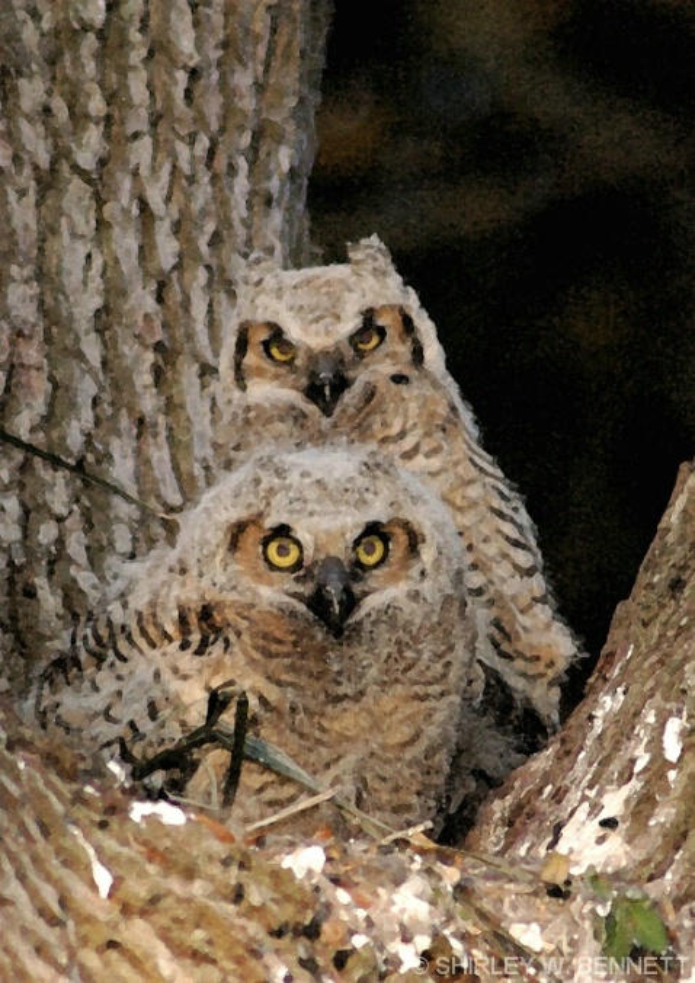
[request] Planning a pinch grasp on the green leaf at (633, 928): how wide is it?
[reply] Something like 1.5 inches.
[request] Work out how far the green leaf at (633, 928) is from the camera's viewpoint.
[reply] I'd say 45.5 inches.
